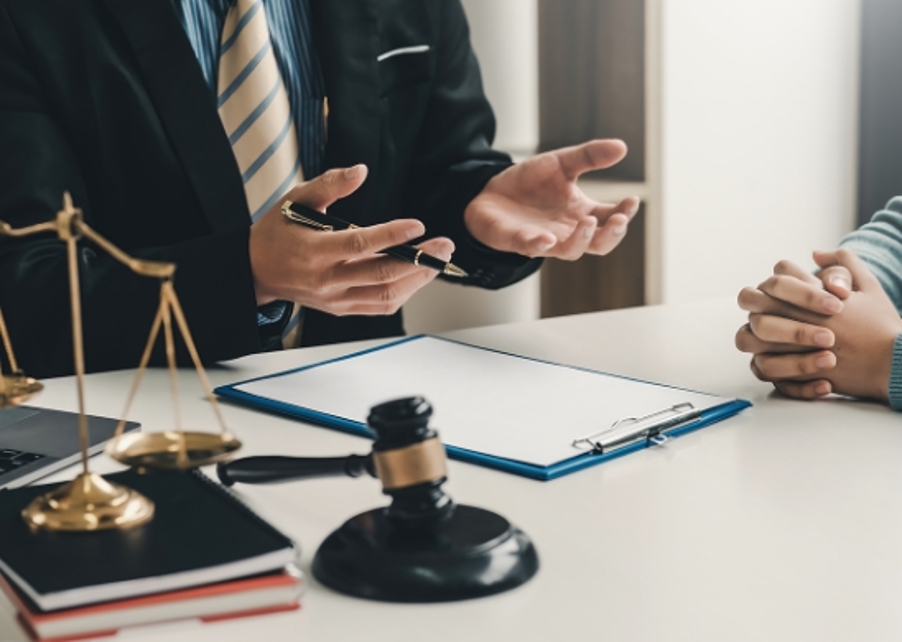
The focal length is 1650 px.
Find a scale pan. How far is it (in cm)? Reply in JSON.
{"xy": [172, 450], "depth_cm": 81.6}
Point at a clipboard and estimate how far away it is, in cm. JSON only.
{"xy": [491, 404], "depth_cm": 115.0}
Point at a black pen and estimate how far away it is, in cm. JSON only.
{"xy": [390, 251], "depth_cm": 124.0}
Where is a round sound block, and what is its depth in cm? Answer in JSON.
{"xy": [425, 557], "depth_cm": 84.4}
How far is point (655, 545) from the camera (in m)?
0.911
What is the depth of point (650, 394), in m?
1.163
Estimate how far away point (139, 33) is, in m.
1.511
